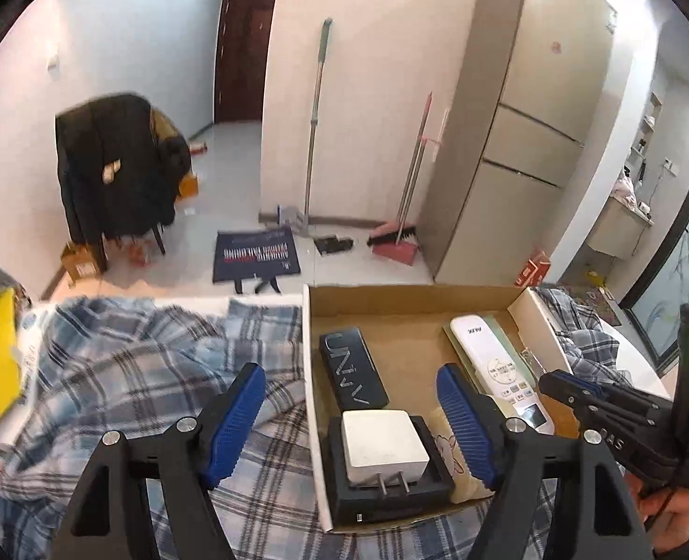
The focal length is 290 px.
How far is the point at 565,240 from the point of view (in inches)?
51.85

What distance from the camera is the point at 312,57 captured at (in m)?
1.035

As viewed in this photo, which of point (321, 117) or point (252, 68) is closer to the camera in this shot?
point (321, 117)

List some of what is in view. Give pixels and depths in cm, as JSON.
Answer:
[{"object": "black carton", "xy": [352, 369], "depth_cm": 20.5}]

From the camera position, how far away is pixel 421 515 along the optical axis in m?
0.121

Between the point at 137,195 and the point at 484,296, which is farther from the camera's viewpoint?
the point at 137,195

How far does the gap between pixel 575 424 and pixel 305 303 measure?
251mm

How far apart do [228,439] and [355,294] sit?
0.586ft

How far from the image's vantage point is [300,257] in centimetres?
146.0

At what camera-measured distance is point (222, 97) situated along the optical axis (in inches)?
120.93

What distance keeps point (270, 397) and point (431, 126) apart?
149.2 centimetres

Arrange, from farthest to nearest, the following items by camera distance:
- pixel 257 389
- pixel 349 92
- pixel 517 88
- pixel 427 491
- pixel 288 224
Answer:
pixel 288 224, pixel 349 92, pixel 517 88, pixel 427 491, pixel 257 389

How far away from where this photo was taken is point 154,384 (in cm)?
16.8

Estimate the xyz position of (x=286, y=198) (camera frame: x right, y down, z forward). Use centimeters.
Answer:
(-33.1, -46.1, 156.1)

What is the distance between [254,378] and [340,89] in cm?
142.0

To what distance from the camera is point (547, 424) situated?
0.531ft

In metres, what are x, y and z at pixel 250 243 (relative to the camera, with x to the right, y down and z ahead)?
(-0.501, -0.199, 1.470)

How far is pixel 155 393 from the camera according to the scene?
0.164 metres
